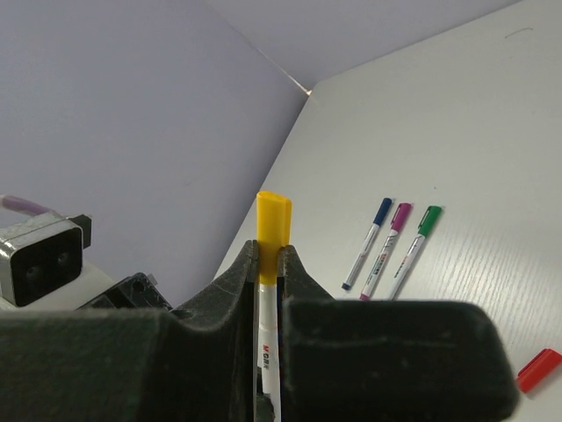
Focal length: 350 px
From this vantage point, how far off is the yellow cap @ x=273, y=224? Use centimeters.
14.0 cm
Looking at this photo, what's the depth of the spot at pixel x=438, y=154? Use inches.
18.5 in
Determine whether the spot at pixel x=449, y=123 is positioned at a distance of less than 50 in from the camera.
Yes
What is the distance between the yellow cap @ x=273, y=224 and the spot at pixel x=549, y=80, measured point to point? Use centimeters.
43.8 cm
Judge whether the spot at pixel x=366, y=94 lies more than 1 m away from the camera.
No
